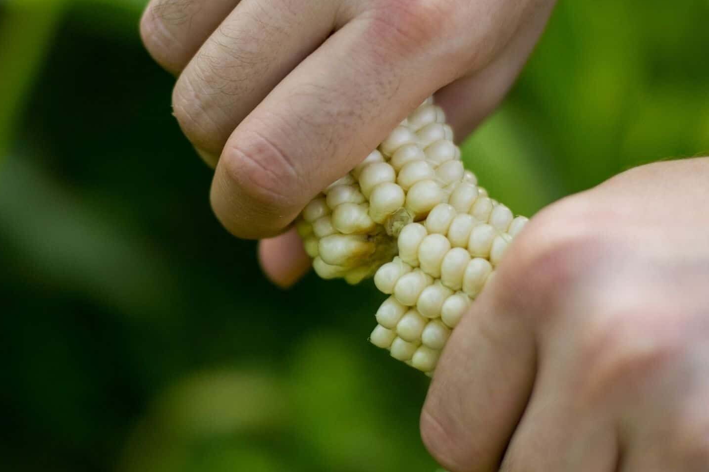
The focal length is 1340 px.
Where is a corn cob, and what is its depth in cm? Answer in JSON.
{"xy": [411, 236], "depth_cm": 28.7}
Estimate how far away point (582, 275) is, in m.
0.246
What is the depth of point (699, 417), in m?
0.236
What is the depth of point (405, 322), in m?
0.287
